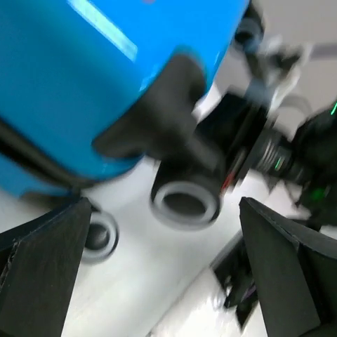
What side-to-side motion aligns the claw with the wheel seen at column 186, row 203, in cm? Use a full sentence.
The side-to-side move that centers the gripper on the wheel seen at column 186, row 203 is 1.5 centimeters right.
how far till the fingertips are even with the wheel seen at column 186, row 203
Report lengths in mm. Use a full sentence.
The gripper's remaining advance to be level with the wheel seen at column 186, row 203 is 37 millimeters.
